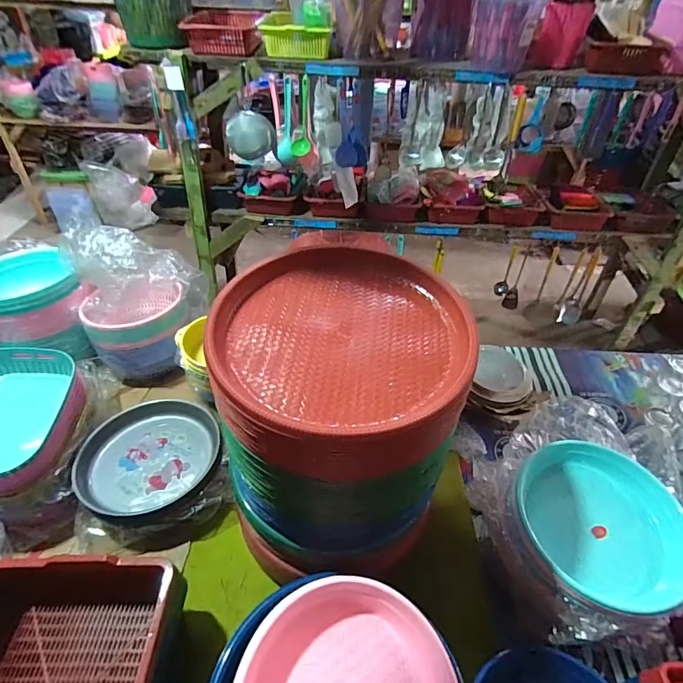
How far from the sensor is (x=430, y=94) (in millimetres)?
1379

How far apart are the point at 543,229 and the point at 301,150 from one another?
98.4 centimetres

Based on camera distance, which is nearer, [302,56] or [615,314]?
[302,56]

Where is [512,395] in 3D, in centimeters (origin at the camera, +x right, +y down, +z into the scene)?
(43.7, 13.7, 108.9)

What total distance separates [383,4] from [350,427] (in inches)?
55.09

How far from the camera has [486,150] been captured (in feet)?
4.78

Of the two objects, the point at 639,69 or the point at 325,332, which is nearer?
the point at 325,332

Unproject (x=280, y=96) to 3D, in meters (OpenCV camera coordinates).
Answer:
(-0.200, -0.802, 1.394)

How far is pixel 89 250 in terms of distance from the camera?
1.00m

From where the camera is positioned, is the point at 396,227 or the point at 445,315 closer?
the point at 445,315

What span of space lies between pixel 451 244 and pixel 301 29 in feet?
5.04

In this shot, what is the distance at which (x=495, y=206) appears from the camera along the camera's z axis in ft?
5.53

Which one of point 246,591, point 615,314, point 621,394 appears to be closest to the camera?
point 246,591

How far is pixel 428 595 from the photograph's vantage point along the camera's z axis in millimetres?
880

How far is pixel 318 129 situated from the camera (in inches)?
56.64

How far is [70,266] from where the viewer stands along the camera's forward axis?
108.4 cm

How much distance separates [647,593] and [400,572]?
45.5 cm

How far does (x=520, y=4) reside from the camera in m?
1.17

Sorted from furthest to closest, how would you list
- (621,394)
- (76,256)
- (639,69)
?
(639,69) > (621,394) > (76,256)

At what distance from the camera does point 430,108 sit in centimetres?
140.2

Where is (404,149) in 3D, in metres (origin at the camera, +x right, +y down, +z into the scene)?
(0.222, -0.674, 1.495)

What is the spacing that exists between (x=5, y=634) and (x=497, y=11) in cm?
178.2

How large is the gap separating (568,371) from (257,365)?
3.410 feet
